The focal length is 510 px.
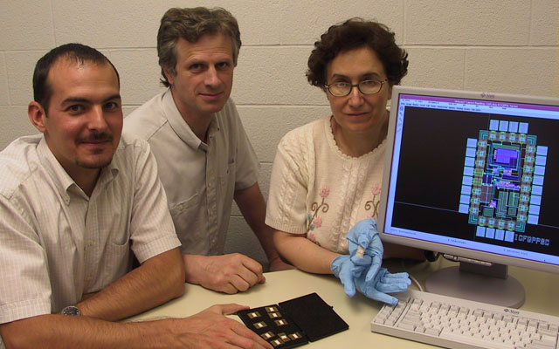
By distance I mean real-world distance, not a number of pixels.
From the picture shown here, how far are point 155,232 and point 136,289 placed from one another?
196 millimetres

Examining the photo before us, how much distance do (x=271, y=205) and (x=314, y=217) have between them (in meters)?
0.13

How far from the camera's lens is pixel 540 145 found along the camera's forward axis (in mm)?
1068

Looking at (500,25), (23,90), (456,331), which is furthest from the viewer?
(23,90)

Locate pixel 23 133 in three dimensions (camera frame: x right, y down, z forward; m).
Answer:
(-1.22, -0.19, 2.42)

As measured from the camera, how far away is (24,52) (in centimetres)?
233

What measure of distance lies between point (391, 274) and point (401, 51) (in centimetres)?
65

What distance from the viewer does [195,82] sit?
5.62ft

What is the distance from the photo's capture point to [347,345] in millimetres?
1032

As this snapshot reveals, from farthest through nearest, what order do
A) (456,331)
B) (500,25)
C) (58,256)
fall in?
1. (500,25)
2. (58,256)
3. (456,331)

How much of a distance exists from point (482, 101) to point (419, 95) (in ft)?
0.45

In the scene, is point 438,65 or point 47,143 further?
point 438,65

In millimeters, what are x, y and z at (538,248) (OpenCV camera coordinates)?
(563, 160, 1104)

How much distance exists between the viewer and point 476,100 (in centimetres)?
112

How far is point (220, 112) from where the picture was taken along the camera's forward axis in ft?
6.37

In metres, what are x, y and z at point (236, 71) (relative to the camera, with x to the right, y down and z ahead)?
(-0.19, -0.45, 2.20)

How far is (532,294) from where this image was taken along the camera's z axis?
1.24 meters

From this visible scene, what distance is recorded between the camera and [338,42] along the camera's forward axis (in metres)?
1.42

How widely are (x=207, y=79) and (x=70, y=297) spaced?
2.65ft

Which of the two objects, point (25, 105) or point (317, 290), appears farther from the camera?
point (25, 105)

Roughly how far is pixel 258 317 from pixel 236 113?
42.3 inches

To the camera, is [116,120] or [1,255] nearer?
[1,255]

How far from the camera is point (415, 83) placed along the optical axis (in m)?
2.08
